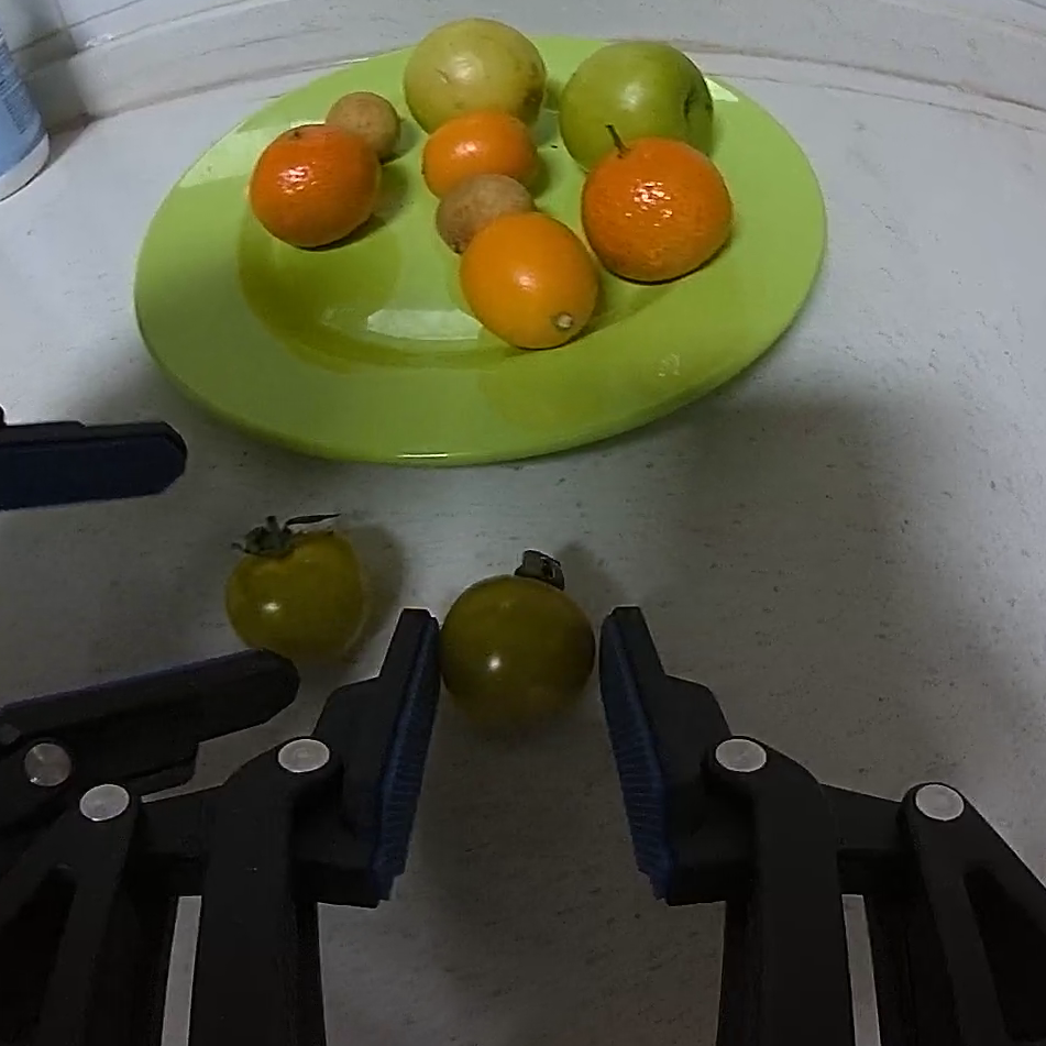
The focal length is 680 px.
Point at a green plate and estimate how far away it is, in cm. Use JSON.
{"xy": [347, 351], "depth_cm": 17.6}
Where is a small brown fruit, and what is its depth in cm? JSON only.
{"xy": [475, 202], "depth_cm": 17.7}
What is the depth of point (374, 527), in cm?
15.5
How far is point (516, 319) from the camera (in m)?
0.156
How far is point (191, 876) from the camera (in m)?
0.062
